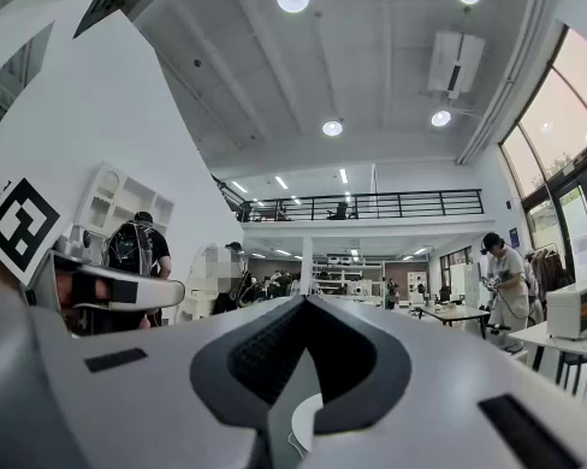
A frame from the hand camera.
Comparing the spot at 410,99 and the spot at 202,176, the more distant object is the spot at 410,99.
The z-distance from the camera to the spot at 241,51 is 3.73 m.
Between the spot at 365,112 and the spot at 469,196, the more distant from the lens is the spot at 365,112.
